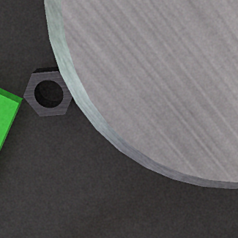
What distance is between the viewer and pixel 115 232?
0.435 ft

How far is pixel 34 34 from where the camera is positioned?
0.110 metres

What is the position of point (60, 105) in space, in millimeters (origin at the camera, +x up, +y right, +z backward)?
(4, -17, -110)

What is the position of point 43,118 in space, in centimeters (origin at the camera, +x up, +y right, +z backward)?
(0.0, -2.3, -11.9)

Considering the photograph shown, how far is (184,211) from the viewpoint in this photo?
0.424 feet

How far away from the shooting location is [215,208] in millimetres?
129

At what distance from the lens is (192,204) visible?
12.8 centimetres

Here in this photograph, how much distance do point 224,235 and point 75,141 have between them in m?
0.062

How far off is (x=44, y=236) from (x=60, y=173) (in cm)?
2.6

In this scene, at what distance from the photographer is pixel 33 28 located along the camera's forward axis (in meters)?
0.110

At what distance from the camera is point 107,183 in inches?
4.97

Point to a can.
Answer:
(217, 77)

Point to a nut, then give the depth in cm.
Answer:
(40,99), 11.2 cm

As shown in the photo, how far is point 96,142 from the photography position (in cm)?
12.1
